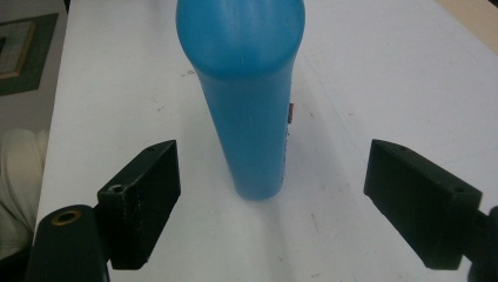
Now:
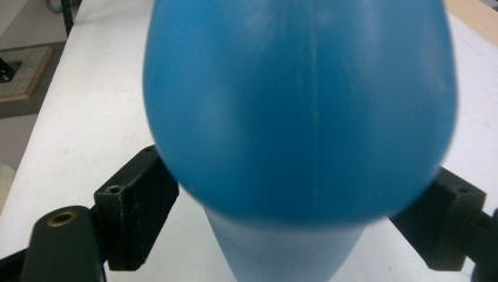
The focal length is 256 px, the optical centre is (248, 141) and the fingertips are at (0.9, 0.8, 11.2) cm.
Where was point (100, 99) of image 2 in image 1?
[108, 65]
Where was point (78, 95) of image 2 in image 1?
[89, 63]
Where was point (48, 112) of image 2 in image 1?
[66, 78]
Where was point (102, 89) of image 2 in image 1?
[109, 57]
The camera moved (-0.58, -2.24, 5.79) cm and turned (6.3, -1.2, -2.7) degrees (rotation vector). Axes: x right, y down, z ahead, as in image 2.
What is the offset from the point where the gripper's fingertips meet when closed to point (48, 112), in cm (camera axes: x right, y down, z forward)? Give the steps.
Match in image 1: (66, 78)
Lens distortion: small
With the camera's turn undone = (66, 78) rotated by (-6.3, 1.2, 2.7) degrees = (80, 100)
Parallax in x = 80 - 48 = 32 px
Pixels from centre = 80 - 248 = -168 px
Depth = (focal length · move right - pixels from centre · move ahead) / parallax = (256 · (-0.58) - (-168) · 5.79) / 32 = (-148.48 - (-972.72)) / 32 = 824.24 / 32 = 25.8 cm
Right of the camera ≈ -20.4 cm
Down from the camera ≈ -3.0 cm
Offset = (right, down, depth) - fingertips = (-20.4, -3.0, 25.8) - (0.9, 0.8, 11.2) = (-21.3, -3.8, 14.6) cm
Between the fingers? no
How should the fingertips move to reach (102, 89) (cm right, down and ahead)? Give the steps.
Match in image 1: (109, 57)
Lens distortion: small
With the camera's turn undone = (109, 57) rotated by (-6.3, 1.2, 2.7) degrees = (123, 82)
Parallax in x = 123 - 102 = 21 px
Pixels from centre = 123 - 248 = -125 px
Depth = (focal length · move right - pixels from centre · move ahead) / parallax = (256 · (-0.58) - (-125) · 5.79) / 21 = (-148.48 - (-723.75)) / 21 = 575.27 / 21 = 27.4 cm
Right of the camera = (x - centre x) · depth / focal length = (102 - 248) · 27.4 / 256 = -15.6 cm
Down from the camera = (y - centre y) · depth / focal length = (89 - 141) · 27.4 / 256 = -5.6 cm
Offset = (right, down, depth) - fingertips = (-15.6, -5.6, 27.4) - (0.9, 0.8, 11.2) = (-16.5, -6.4, 16.2) cm
Between the fingers? no
